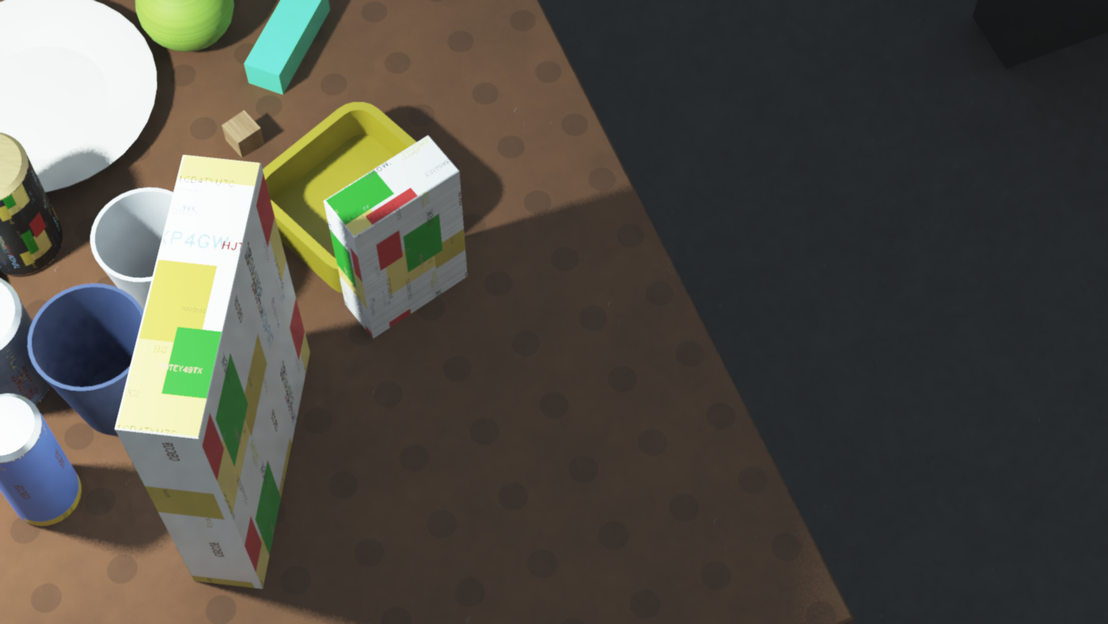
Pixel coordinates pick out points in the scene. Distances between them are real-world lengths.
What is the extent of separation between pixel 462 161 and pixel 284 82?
170 mm

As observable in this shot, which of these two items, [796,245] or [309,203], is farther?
[796,245]

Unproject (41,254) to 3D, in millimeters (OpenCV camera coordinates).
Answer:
(-414, -46, 1468)

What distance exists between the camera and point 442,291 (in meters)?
1.478

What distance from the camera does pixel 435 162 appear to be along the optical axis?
134.2 cm

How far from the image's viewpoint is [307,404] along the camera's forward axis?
4.704ft

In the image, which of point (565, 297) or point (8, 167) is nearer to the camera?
point (8, 167)

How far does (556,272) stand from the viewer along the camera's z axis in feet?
4.886

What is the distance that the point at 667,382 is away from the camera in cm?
144.5

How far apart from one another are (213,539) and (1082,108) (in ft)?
5.416

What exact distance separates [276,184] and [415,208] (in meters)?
0.207

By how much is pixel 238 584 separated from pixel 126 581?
0.086 metres

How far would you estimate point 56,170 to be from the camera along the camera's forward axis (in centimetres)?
151.7

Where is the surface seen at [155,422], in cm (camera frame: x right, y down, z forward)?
(-24.4, 6.8, 111.3)

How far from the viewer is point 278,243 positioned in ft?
4.218

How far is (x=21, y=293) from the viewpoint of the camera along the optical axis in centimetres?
147.7

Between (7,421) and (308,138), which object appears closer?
(7,421)
